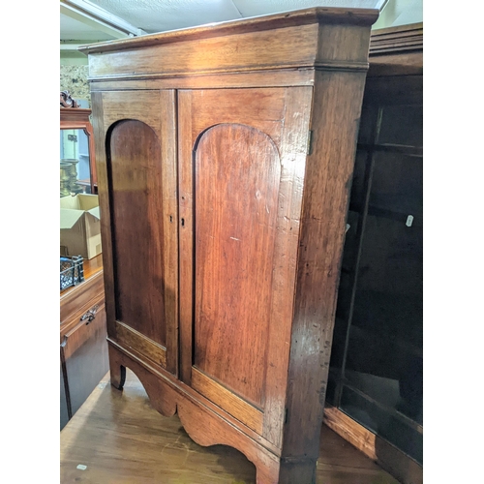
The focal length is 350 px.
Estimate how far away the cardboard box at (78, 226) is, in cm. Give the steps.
Endpoints: (85, 193), (85, 259)
Physical size: about 29.5 cm
Size in pixels = 259 - 193 = 66 px
Depth = focal length * physical size / size in pixels = 350 * 29.5 / 66 = 156.4 cm
